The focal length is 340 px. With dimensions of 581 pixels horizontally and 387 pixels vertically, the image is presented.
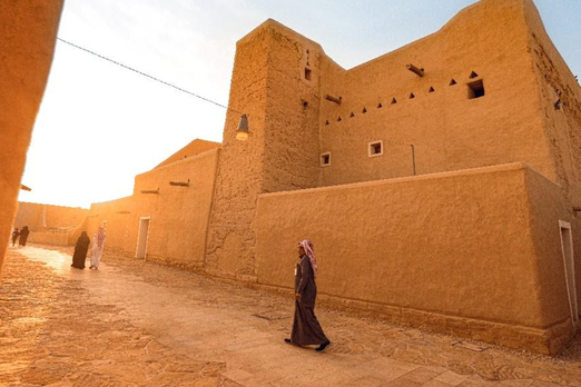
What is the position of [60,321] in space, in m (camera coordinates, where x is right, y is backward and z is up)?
(-3.61, -5.30, -1.99)

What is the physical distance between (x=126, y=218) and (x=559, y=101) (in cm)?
2168

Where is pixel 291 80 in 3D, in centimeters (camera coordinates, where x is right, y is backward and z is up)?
(0, -1309, 449)

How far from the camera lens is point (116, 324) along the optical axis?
5465mm

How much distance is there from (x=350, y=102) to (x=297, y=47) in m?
3.23

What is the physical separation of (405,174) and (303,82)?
19.0 ft

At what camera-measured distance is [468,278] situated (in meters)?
6.24

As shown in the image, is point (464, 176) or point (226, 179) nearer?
point (464, 176)

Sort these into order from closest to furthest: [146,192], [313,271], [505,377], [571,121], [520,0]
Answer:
[505,377] → [313,271] → [520,0] → [571,121] → [146,192]

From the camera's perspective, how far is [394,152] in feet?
36.5

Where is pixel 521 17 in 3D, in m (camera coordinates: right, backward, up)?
(5.99, -8.72, 4.61)

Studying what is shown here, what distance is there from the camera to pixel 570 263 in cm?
765

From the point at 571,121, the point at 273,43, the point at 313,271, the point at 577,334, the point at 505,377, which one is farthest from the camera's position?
the point at 273,43

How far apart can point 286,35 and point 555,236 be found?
1103 centimetres

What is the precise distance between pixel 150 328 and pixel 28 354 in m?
1.70

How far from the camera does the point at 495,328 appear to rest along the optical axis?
19.2 feet

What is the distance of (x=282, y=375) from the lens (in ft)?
12.9

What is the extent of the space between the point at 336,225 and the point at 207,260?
6.58m

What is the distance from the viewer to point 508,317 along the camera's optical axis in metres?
5.79

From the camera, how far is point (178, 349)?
449 cm

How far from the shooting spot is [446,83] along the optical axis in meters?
10.2

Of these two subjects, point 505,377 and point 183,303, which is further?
point 183,303

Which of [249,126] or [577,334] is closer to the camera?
[577,334]
